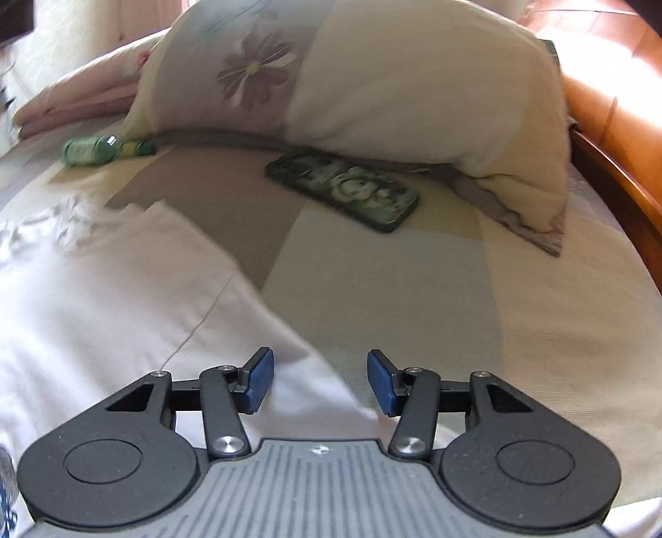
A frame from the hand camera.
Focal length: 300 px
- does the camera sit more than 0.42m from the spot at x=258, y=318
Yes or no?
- No.
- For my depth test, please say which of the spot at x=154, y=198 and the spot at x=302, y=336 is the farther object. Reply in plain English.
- When the spot at x=154, y=198 and the spot at x=302, y=336 are compared by camera distance, the farther is the spot at x=154, y=198.
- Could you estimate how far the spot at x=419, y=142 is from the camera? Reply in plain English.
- The camera sees the spot at x=419, y=142 at a depth of 0.288m.
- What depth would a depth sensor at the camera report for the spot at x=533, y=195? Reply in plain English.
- The spot at x=533, y=195 is at a depth of 0.258m.
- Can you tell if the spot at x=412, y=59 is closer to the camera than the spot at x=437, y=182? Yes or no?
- Yes.
